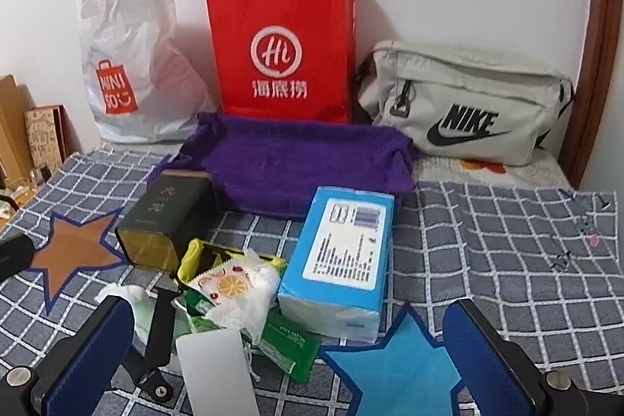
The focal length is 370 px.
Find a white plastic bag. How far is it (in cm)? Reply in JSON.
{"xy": [145, 90], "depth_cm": 55.4}
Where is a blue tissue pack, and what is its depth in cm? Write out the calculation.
Pixel: (335, 274)
Opposite edges: (291, 256), (387, 269)
Apparent size = sqrt((387 - 291)**2 + (269 - 256)**2) = 97 px
True size ~ 8.8 cm
Depth = focal length * true size / apparent size = 370 * 8.8 / 97 = 33.6 cm
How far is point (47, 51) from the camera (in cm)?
76.8
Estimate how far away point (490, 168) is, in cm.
53.5
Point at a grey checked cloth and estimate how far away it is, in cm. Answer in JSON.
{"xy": [533, 255], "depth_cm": 37.2}
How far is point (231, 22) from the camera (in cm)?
54.3
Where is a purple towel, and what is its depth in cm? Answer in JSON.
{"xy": [267, 167], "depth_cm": 55.9}
